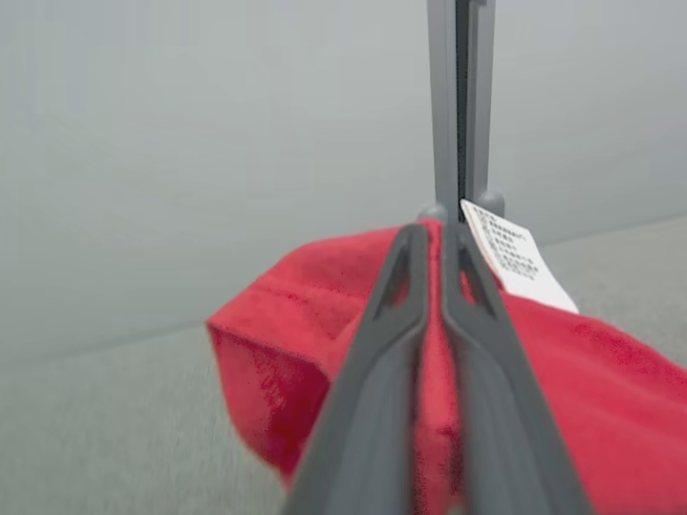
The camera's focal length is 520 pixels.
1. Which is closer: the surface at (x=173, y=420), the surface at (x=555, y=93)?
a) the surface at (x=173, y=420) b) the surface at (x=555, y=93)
a) the surface at (x=173, y=420)
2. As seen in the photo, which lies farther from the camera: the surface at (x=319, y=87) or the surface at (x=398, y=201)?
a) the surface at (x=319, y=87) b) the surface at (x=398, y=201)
b) the surface at (x=398, y=201)
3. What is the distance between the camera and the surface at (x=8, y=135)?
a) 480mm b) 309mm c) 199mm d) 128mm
a) 480mm
